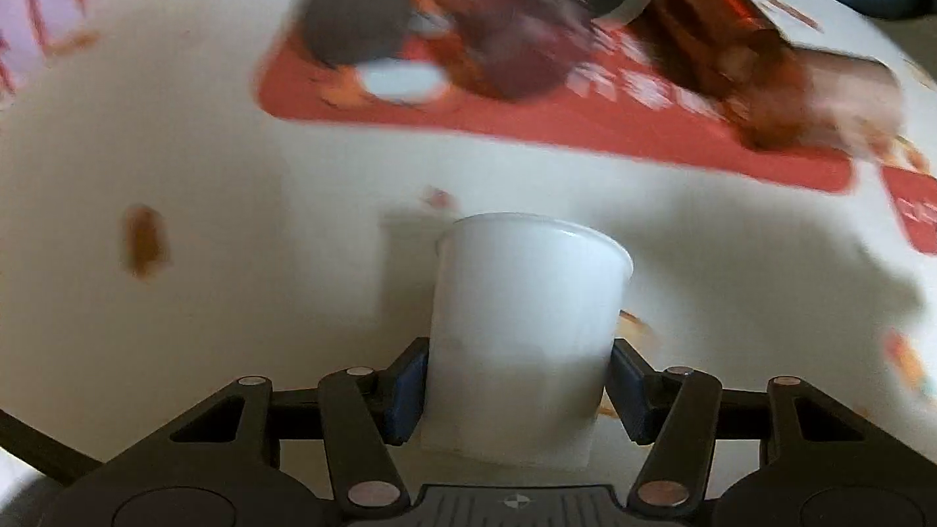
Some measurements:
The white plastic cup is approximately 0.05 m in width.
